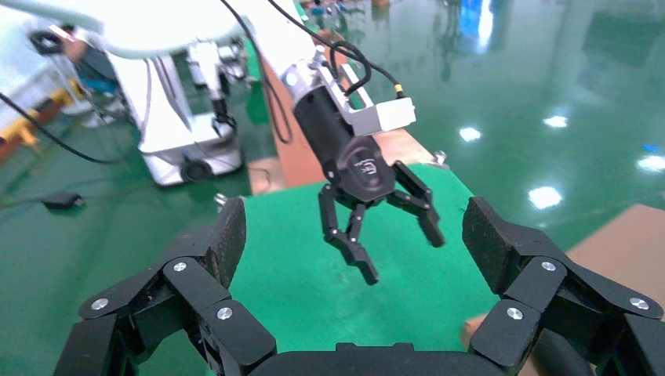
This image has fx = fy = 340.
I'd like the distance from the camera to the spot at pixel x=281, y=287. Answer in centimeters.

58.8 centimeters.

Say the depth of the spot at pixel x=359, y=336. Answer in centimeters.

51.4 centimeters.

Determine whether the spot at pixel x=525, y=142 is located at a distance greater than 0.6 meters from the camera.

Yes.

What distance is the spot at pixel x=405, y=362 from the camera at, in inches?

2.6 inches.

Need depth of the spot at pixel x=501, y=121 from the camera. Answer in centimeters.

94.3 centimeters.

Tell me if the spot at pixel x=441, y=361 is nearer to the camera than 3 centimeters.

No.

